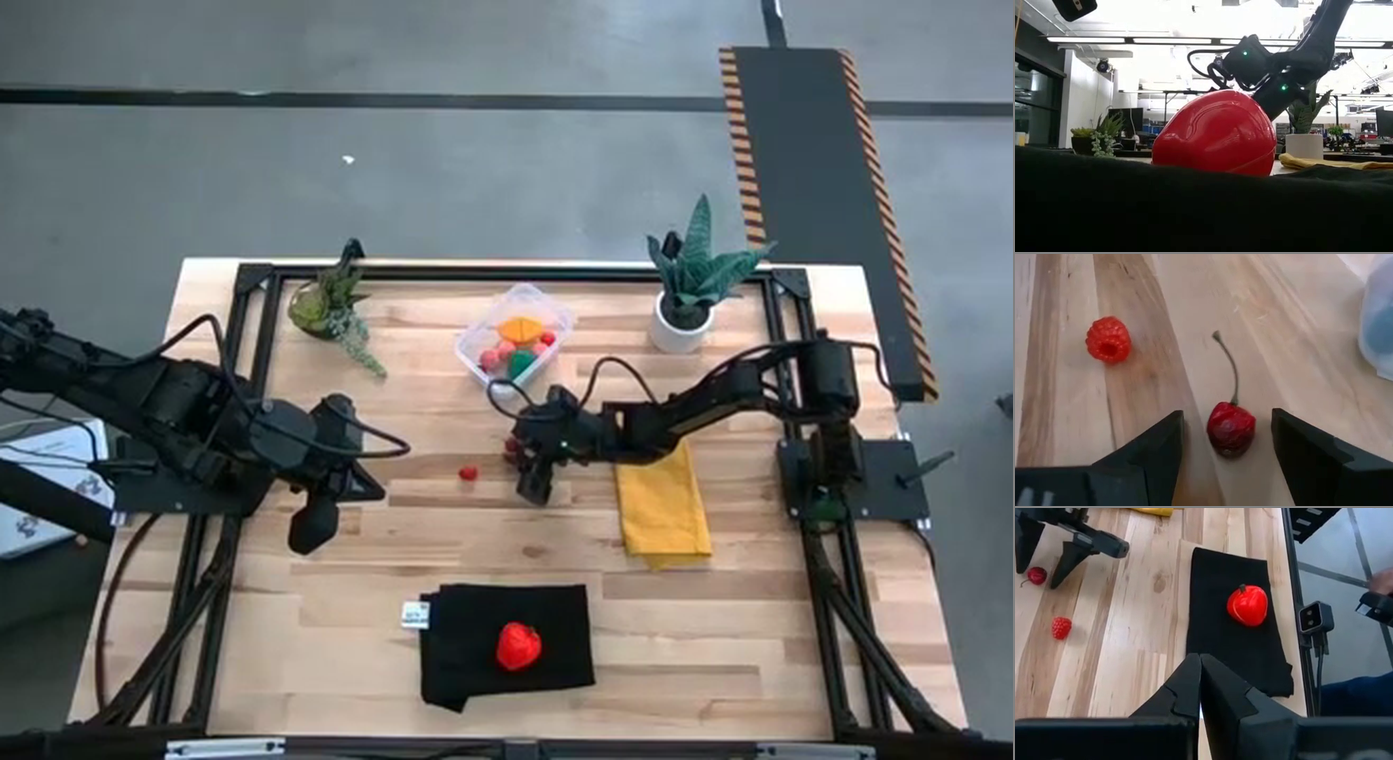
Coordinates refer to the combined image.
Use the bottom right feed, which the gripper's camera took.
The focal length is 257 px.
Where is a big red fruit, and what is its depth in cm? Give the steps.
Position in the image: (1247, 605)
Edge pixels: (1227, 601), (1267, 609)
Size in the image = √((1267 - 1227)² + (609 - 601)²) = 41 px
Real size ≈ 6.0 cm
Depth = focal length × real size / size in the image = 257 × 6.0 / 41 = 37.6 cm
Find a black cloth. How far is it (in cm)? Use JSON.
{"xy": [1237, 648], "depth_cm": 37.7}
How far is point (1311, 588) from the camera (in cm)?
181.6
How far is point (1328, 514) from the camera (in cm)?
73.2
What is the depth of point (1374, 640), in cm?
180.9
